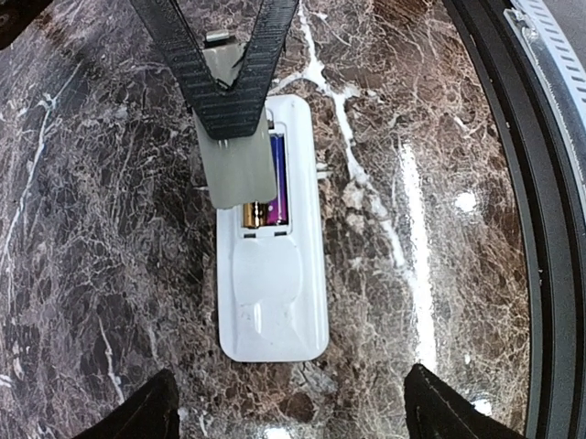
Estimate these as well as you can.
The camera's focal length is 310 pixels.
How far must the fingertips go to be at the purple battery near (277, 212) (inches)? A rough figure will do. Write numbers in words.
three inches
